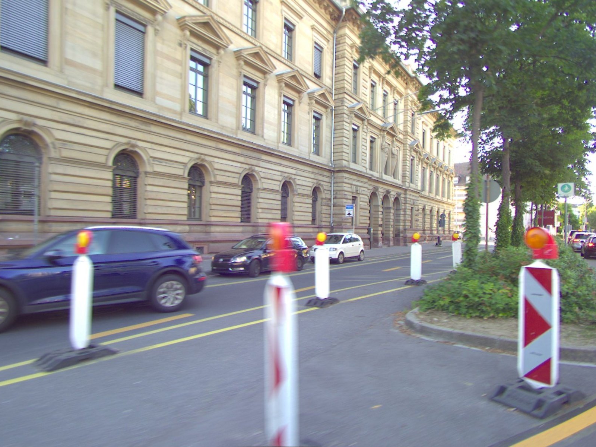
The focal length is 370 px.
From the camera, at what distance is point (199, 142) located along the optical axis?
16406 mm

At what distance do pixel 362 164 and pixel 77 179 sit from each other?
21.8 meters

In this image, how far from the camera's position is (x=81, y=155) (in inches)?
477

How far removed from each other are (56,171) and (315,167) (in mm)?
16342

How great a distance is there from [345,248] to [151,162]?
10319 millimetres

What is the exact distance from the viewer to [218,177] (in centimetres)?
1741

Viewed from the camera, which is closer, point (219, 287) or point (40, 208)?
point (219, 287)

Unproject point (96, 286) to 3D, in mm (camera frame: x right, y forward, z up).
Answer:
(-3523, 6247, -1053)

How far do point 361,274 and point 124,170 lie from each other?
9901 millimetres

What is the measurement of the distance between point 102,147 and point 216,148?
18.1ft

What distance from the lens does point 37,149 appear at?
11342 mm

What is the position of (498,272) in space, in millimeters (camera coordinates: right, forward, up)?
(3911, 7372, -931)

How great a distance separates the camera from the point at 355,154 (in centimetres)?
2850

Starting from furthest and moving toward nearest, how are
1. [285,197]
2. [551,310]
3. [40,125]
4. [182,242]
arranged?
[285,197]
[40,125]
[182,242]
[551,310]

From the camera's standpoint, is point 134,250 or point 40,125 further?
point 40,125

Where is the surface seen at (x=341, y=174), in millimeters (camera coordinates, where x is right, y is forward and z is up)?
(3043, 26183, 3338)

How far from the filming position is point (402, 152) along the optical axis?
3793 centimetres

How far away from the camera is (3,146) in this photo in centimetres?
1061

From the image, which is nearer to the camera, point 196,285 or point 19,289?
point 19,289

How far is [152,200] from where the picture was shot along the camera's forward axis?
47.5 ft

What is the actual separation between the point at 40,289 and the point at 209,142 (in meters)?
12.2

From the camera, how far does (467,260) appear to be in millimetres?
7317

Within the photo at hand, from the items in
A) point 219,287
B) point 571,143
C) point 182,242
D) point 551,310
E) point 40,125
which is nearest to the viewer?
point 551,310
